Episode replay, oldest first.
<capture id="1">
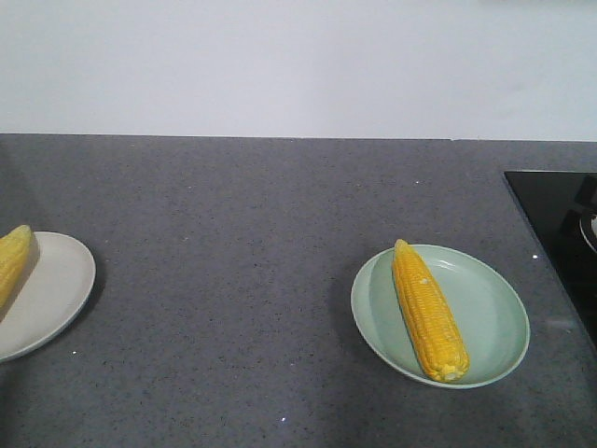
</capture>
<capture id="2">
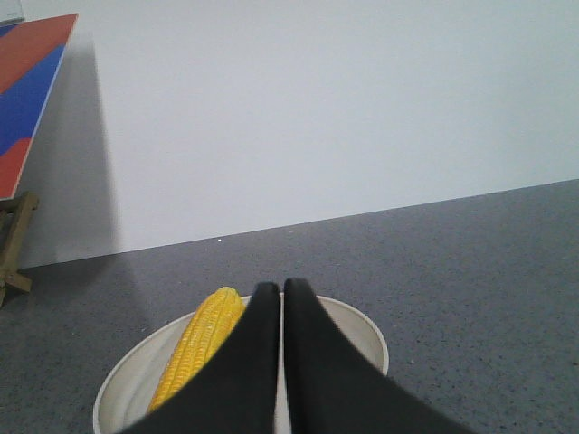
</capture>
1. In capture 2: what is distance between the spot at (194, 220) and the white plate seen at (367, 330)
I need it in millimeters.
412 millimetres
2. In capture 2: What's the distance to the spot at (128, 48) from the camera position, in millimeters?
620 millimetres
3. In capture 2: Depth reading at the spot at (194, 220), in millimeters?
687 millimetres
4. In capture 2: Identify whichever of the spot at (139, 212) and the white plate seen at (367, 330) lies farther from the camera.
the spot at (139, 212)
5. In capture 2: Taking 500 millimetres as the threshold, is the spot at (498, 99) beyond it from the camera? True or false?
true
